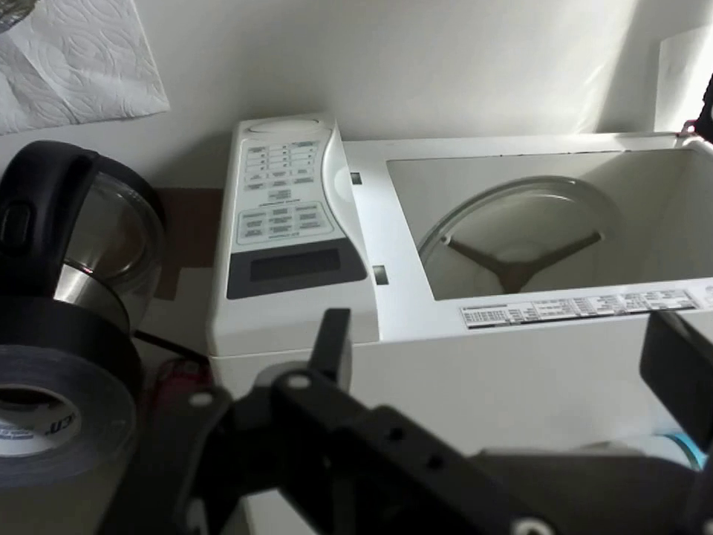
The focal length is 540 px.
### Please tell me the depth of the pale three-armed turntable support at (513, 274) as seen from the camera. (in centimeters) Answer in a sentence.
Seen from the camera, the pale three-armed turntable support at (513, 274) lies at a depth of 63.4 cm.

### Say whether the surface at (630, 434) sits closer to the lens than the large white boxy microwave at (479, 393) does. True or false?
False.

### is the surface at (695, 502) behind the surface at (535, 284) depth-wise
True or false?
False.

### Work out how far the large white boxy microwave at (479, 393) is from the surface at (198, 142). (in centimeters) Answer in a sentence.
The distance of the large white boxy microwave at (479, 393) from the surface at (198, 142) is about 38.2 cm.

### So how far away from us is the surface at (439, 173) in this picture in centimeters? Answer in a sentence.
The range from the camera to the surface at (439, 173) is 56.4 cm.

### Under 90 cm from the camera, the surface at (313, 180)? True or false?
True.

